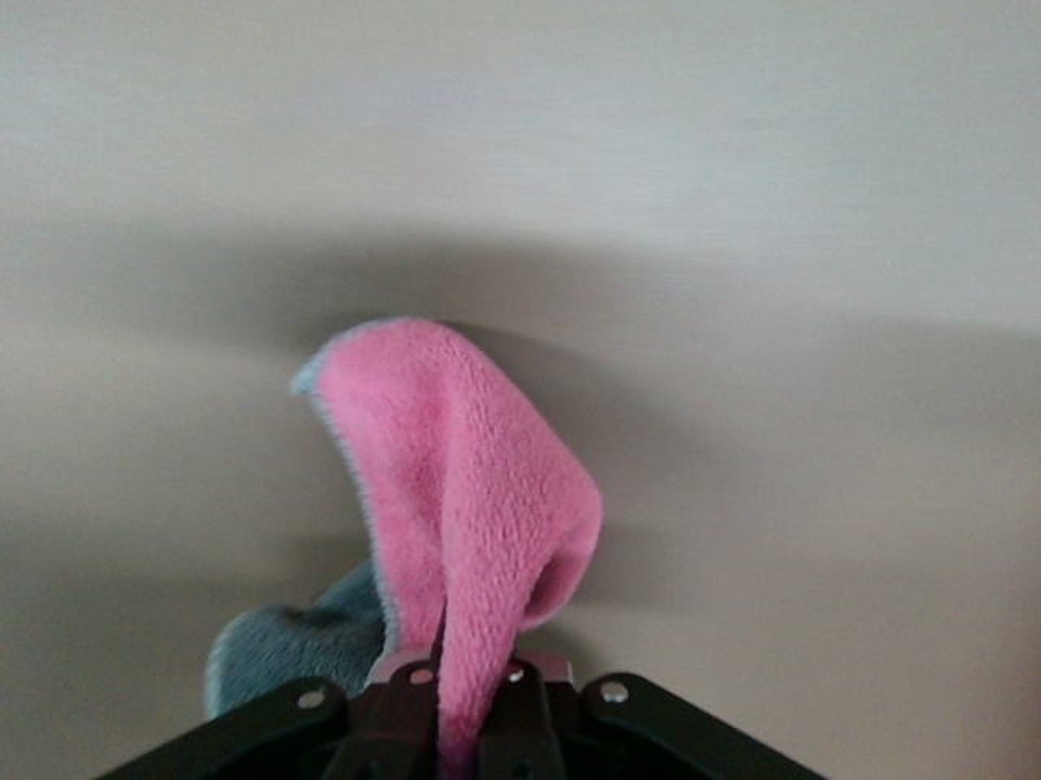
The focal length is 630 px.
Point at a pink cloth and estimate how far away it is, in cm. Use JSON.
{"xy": [482, 511], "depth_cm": 12.1}
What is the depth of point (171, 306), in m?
0.168
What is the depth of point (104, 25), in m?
0.152
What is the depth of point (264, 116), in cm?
15.6
